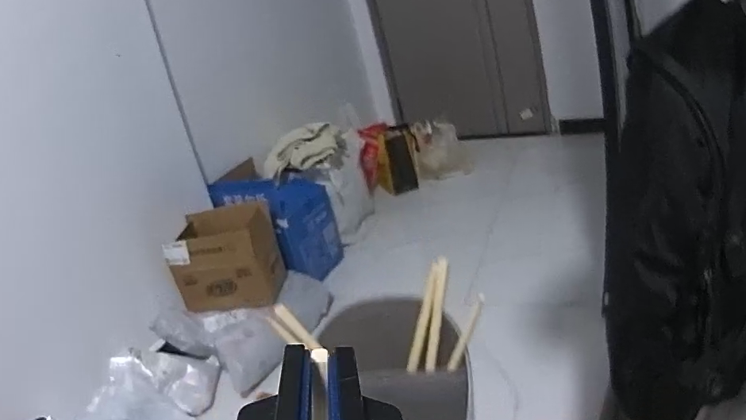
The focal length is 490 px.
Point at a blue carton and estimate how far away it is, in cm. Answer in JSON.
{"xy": [300, 207], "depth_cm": 144.1}
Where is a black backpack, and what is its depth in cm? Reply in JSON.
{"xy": [693, 171], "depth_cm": 30.6}
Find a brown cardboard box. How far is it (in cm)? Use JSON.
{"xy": [225, 260], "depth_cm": 121.6}
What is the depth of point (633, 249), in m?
0.40
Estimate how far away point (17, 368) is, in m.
0.92
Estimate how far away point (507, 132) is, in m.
2.41
